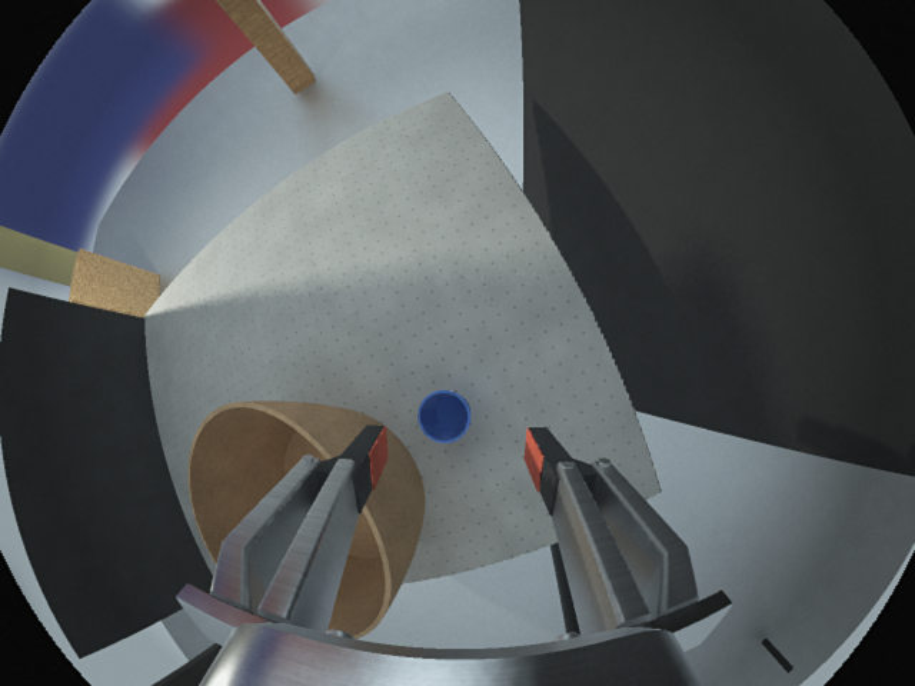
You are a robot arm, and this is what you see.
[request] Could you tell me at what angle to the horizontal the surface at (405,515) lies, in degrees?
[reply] 86
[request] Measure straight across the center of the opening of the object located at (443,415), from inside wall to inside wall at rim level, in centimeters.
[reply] 4.7
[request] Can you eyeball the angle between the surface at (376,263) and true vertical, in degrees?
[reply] 90
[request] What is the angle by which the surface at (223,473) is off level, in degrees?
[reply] 86
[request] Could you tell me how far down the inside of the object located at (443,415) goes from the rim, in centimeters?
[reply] 4.2
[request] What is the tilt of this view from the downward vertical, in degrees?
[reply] 12
